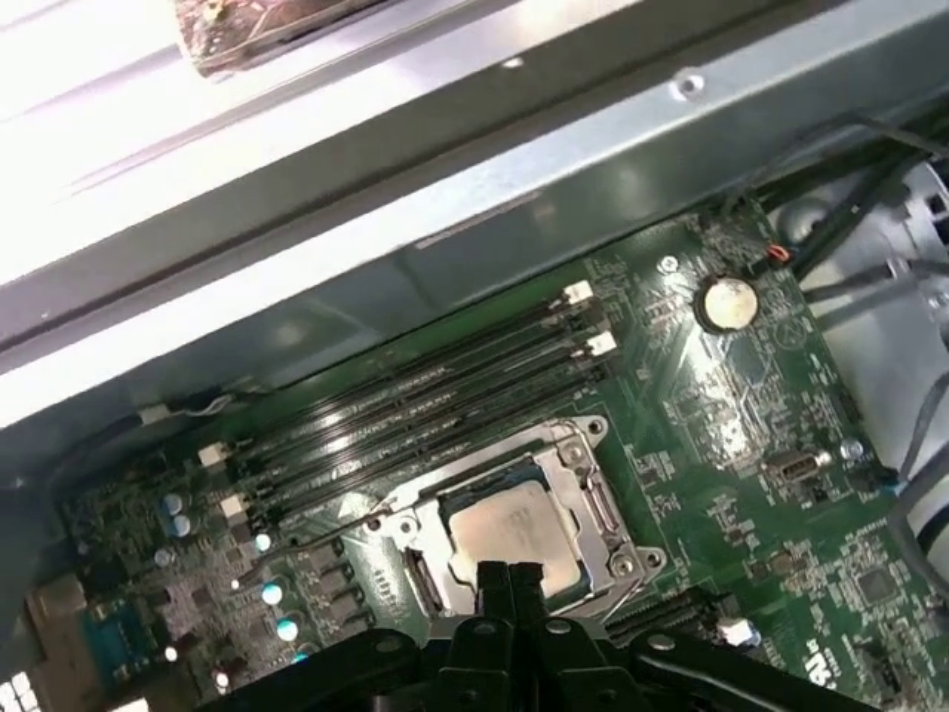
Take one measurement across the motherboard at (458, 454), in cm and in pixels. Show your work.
Actual size ≈ 28.5 cm
Edges: (151, 452), (876, 459)
Apparent size = sqrt((876 - 151)^2 + (459 - 452)^2) = 725 px
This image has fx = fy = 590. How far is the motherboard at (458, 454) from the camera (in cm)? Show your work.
Depth = focal length * actual size / apparent size = 590 * 28.5 / 725 = 23.2 cm
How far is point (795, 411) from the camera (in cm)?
22.8
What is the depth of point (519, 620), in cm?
12.1
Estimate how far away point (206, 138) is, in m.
0.262
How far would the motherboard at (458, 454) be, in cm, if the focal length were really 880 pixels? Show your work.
Depth = focal length * actual size / apparent size = 880 * 28.5 / 725 = 34.6 cm
